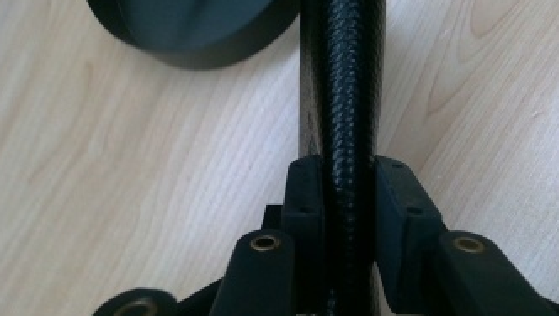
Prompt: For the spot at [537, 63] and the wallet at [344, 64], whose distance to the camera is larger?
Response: The spot at [537, 63]

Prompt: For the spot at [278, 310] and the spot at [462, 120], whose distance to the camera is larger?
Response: The spot at [462, 120]

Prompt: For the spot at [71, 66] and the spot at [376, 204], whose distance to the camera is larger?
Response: The spot at [71, 66]

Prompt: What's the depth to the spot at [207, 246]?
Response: ~22.5 cm

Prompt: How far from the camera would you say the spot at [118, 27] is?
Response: ~24.3 cm

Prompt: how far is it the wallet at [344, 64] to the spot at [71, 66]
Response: ~24.8 cm

